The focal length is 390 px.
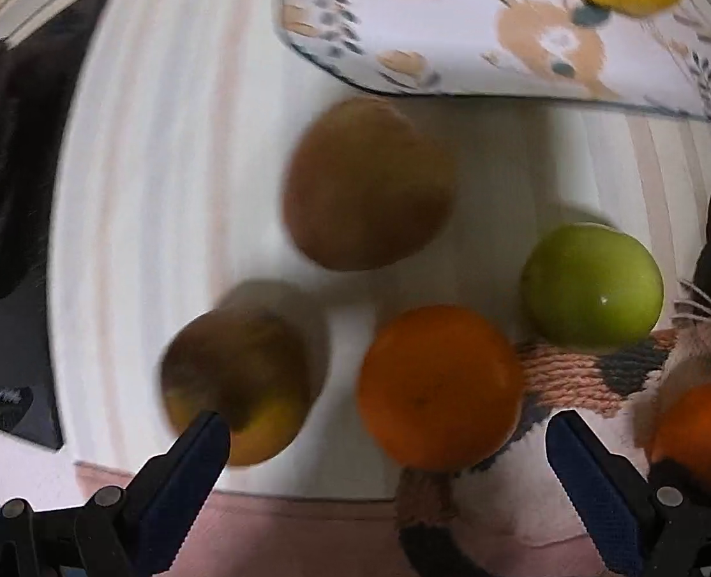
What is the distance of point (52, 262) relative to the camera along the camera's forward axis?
0.683ft

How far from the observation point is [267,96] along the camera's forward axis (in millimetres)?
187

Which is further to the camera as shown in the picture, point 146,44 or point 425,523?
point 146,44

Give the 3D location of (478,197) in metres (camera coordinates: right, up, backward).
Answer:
(0.055, 0.042, -0.167)

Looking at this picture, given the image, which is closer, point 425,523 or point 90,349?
point 425,523

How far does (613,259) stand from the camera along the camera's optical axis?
0.111 m

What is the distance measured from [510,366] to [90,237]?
24.0 cm

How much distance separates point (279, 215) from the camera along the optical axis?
0.182 metres

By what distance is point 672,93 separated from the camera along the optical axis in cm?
14.0

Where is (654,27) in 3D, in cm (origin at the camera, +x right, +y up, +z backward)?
(17.9, 16.5, -14.6)

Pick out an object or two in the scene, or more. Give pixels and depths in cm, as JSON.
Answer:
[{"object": "orange", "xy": [438, 386], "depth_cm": 12.3}, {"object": "patterned tray", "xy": [510, 37], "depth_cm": 16.1}]

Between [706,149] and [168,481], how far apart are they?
0.283 m

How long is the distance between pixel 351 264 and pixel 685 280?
0.169 meters

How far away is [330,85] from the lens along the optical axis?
0.181 meters

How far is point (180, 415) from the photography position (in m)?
0.125

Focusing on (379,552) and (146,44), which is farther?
(146,44)

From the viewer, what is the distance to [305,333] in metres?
0.176

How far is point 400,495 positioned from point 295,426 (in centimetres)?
6.8
